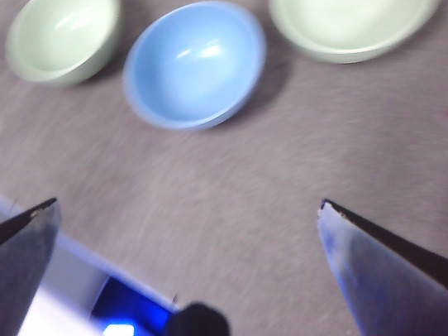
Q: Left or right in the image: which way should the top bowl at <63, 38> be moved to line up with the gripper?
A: Right
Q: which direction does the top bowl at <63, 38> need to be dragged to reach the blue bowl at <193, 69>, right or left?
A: Right
